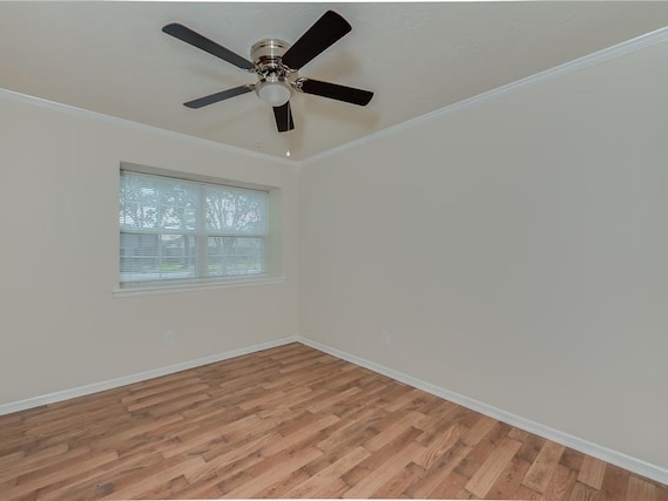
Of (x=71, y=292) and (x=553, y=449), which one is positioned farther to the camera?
(x=71, y=292)

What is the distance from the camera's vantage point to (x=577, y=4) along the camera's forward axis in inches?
62.4

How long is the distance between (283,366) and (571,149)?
3.04m

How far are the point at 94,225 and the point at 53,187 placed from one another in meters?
0.40

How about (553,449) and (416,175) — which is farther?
(416,175)

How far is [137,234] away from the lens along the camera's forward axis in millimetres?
3099

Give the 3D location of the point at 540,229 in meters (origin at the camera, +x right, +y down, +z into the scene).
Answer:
(1.39, -0.14, 2.21)

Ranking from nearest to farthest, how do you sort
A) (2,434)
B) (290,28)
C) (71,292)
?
(290,28), (2,434), (71,292)

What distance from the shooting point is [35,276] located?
7.83 feet

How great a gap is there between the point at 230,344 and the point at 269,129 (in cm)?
237

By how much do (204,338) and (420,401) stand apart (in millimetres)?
2244

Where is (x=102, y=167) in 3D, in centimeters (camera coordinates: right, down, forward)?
(-204, -73, 269)

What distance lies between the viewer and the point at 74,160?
100 inches

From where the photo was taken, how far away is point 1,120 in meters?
2.24

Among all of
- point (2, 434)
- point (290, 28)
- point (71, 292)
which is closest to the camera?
point (290, 28)

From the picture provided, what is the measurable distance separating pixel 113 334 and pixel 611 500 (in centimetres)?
360

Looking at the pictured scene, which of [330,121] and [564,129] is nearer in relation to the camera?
[564,129]

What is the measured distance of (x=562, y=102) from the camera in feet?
6.96

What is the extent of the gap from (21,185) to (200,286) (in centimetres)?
164

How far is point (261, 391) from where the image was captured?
276cm

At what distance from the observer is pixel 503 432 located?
88.2 inches

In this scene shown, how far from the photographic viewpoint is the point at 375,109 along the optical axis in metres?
2.68

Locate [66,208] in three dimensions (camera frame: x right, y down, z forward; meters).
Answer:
(-2.22, -0.35, 2.52)
